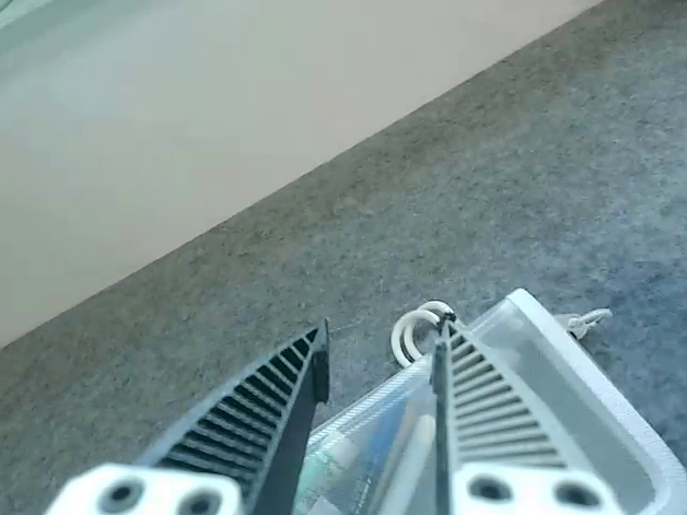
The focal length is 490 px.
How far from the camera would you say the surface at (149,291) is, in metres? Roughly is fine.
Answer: 0.49 metres
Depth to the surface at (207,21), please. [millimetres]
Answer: 425 millimetres
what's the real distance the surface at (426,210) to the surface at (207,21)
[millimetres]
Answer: 247 millimetres
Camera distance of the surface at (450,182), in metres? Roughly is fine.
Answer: 0.43 metres
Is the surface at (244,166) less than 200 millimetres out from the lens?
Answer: No
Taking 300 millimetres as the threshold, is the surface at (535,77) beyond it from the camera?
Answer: Yes
